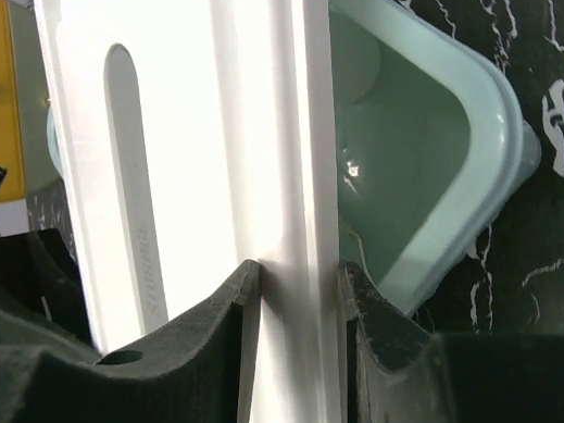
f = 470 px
Pixel (202, 175) is at a depth of 184 mm.
Pixel (33, 266) is at a depth of 353 mm.
Pixel (443, 53) is at a depth of 146 mm.
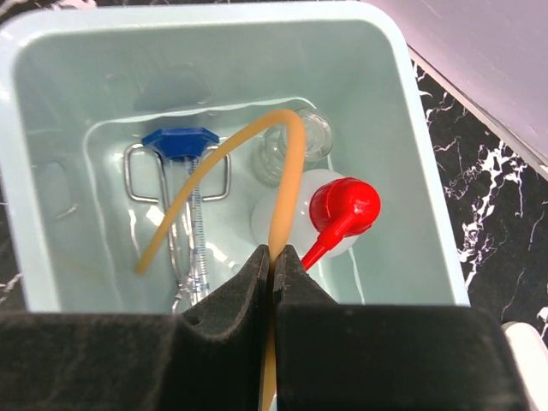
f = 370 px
Pixel (528, 162) is at a depth of 427 mm.
Pixel (50, 154) is at a depth of 184 mm.
Pixel (316, 34) is at a depth of 215 mm.
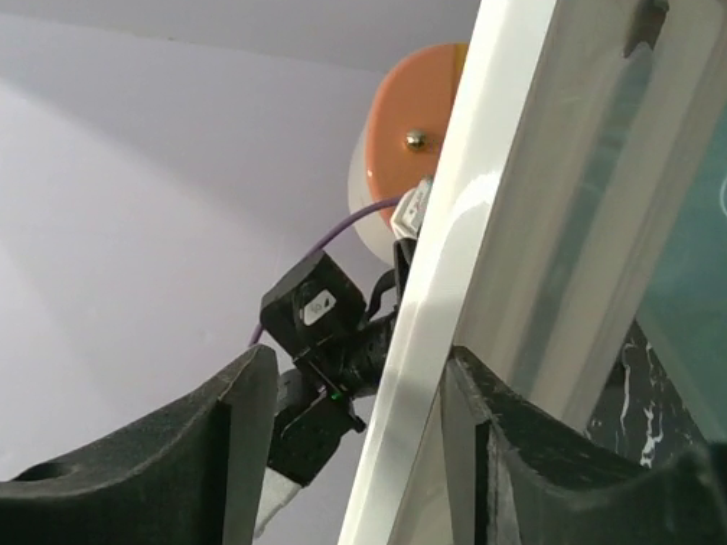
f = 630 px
Pixel (35, 427) is at a depth of 869 mm.
Pixel (302, 5) is at a depth of 816 mm.
Pixel (395, 495) is at a depth of 167 mm.
